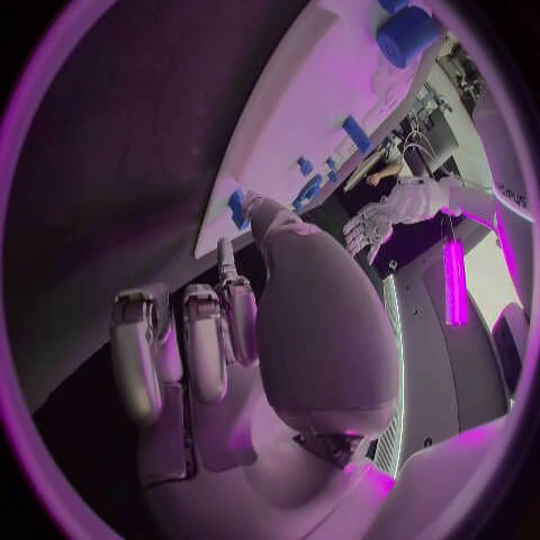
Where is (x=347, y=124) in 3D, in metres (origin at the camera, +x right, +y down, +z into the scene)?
(0.089, -0.129, 0.123)

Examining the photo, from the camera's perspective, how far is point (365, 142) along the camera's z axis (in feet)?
0.398

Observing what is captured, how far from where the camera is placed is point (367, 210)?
0.341 metres

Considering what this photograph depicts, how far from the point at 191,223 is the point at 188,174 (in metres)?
0.052

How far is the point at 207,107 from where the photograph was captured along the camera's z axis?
62 millimetres

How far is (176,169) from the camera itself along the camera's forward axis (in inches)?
3.11

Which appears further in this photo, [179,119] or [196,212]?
[196,212]

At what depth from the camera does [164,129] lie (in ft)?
0.179

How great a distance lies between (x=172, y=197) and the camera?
94 millimetres

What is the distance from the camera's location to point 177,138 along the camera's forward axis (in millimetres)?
64

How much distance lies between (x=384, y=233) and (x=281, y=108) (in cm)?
38.2

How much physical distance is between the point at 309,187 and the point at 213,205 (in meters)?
0.213

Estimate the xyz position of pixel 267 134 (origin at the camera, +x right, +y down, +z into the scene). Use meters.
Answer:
(0.000, -0.069, 0.082)

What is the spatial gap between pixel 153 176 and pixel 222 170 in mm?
52

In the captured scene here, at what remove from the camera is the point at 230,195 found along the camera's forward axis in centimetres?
13.6

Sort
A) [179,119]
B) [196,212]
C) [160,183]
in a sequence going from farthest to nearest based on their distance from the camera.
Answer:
[196,212] → [160,183] → [179,119]

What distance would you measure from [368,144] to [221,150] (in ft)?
0.495

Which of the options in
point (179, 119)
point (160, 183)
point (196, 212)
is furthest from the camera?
point (196, 212)

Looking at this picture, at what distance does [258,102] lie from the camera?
0.231ft

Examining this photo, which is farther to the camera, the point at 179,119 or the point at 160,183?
the point at 160,183

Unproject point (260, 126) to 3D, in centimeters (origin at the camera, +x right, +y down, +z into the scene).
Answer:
(-0.4, -7.0, 7.7)

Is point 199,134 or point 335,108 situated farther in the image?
point 335,108

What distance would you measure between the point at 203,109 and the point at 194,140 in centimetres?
1.7
